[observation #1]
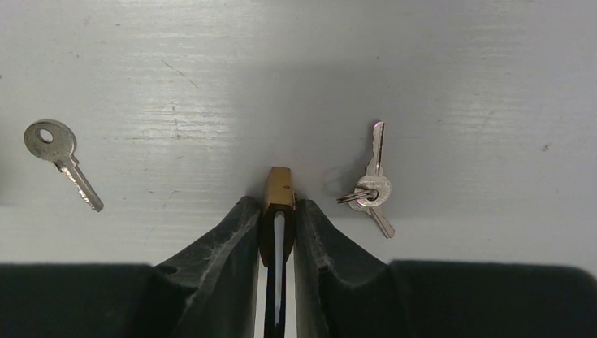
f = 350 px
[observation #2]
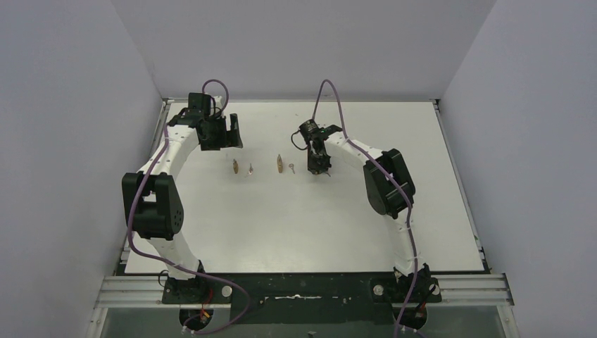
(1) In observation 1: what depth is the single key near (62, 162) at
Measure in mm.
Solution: 139 mm
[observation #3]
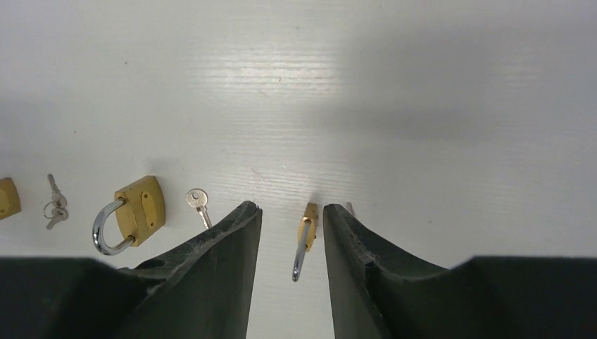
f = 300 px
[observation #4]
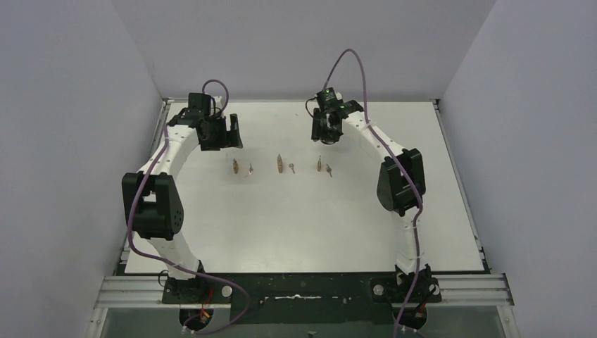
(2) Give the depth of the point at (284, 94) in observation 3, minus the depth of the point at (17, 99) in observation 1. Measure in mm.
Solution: 101 mm
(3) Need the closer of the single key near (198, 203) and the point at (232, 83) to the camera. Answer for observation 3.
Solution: The point at (232, 83)
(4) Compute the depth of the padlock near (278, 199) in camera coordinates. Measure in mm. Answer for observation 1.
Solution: 123 mm
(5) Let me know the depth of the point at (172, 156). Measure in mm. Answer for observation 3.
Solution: 257 mm
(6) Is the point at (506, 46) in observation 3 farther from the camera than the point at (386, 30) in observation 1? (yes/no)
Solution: Yes
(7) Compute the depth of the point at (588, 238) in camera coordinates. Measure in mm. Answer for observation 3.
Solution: 221 mm
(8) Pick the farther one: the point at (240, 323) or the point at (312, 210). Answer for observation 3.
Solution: The point at (312, 210)
